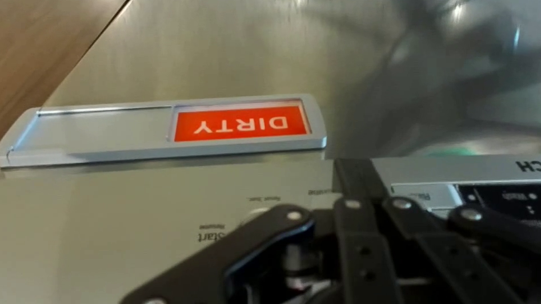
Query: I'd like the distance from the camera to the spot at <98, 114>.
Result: Its depth is about 250 millimeters.
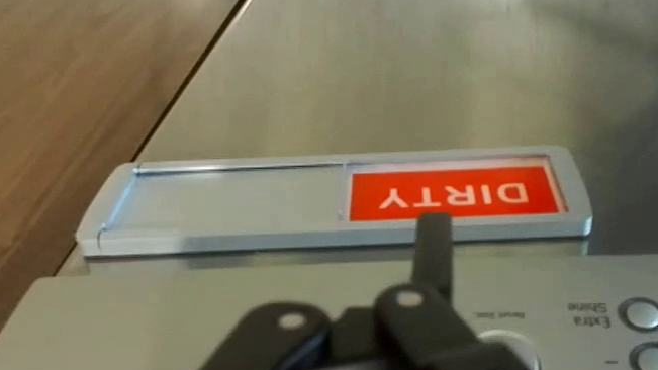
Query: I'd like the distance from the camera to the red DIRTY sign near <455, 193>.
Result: Its depth is about 265 millimeters.
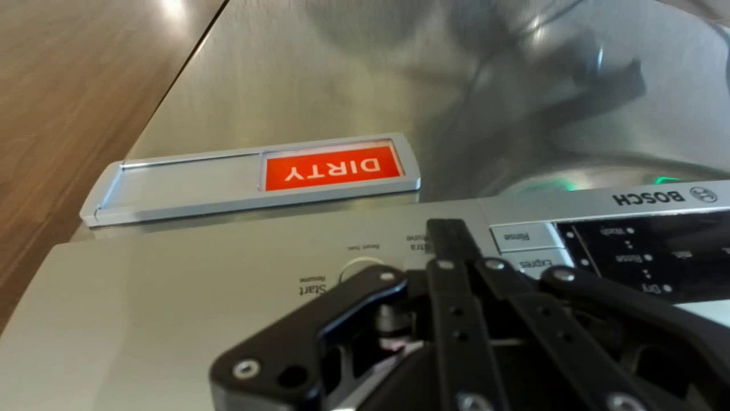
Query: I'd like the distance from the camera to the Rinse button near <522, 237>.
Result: Its depth is about 185 millimeters.
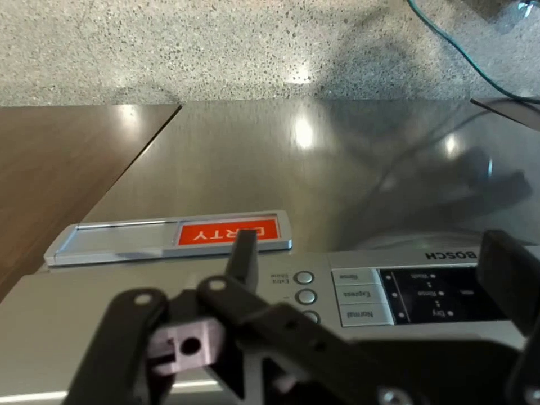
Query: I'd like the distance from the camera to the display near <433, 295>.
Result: Its depth is about 241 millimeters.
